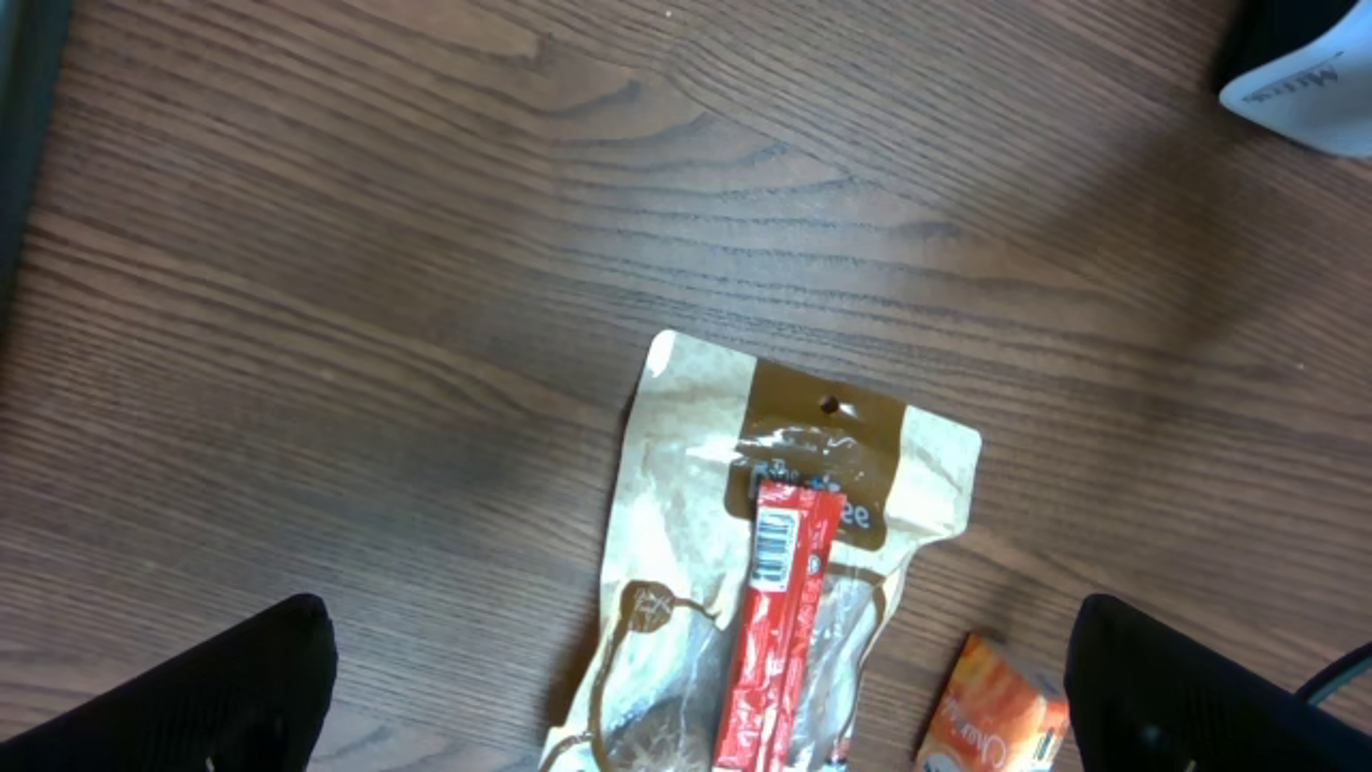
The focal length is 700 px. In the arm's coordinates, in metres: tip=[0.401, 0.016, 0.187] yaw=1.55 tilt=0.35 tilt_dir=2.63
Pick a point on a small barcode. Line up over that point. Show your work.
Small barcode: at (774, 543)
Where the gripper would land: (606, 399)
Gap right in the image: about 0.062 m
Gap up in the image: about -0.050 m
Image right, in the arm's axes = (cos(yaw), sin(yaw)) = (cos(1.55), sin(1.55)) = (0.021, 1.000)
Image up, in the arm's axes = (-sin(yaw), cos(yaw)) = (-1.000, 0.021)
Move = gap right * image right + gap up * image up = 0.062 * (0.021, 1.000) + (-0.050) * (-1.000, 0.021) = (0.051, 0.061) m
Target = tip + move = (0.401, 0.016) + (0.051, 0.061) = (0.452, 0.077) m
Distance to move = sqrt(0.051^2 + 0.061^2) = 0.080 m
Lined up to begin with (within 0.02 m)? 0.080 >= 0.02, so no
